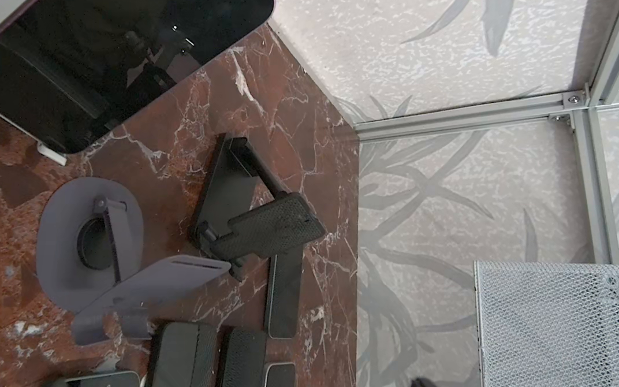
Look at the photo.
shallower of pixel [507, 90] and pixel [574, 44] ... pixel [574, 44]
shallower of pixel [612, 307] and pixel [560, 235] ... pixel [612, 307]
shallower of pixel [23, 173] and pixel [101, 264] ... pixel [23, 173]
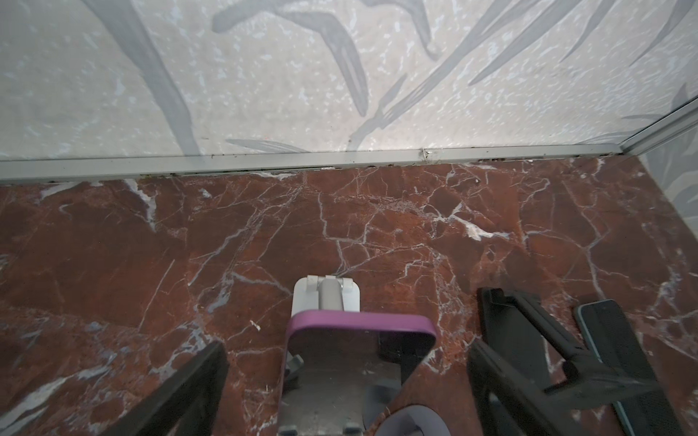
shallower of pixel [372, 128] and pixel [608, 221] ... pixel [372, 128]
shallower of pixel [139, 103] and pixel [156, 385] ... pixel [156, 385]
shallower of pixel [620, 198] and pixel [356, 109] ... pixel [356, 109]
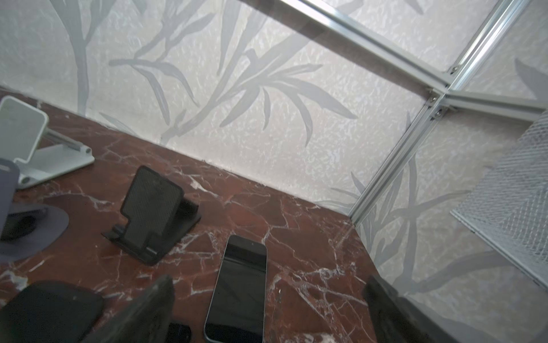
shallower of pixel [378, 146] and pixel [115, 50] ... pixel [115, 50]
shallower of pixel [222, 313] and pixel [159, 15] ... pixel [222, 313]
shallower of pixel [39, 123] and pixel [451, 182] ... pixel [39, 123]
